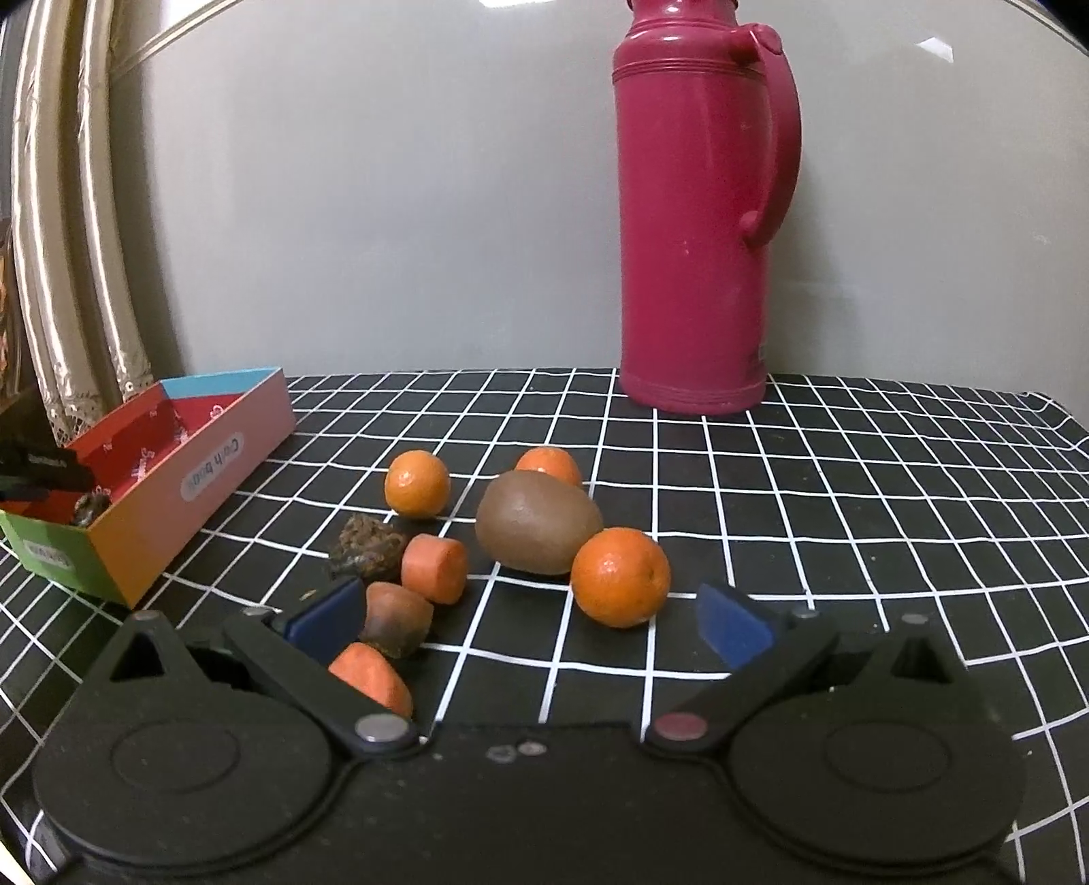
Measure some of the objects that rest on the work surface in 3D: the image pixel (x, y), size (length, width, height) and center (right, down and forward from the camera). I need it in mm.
orange fruit: [621, 577], [41, 27, 40], [32, 62, 202] mm

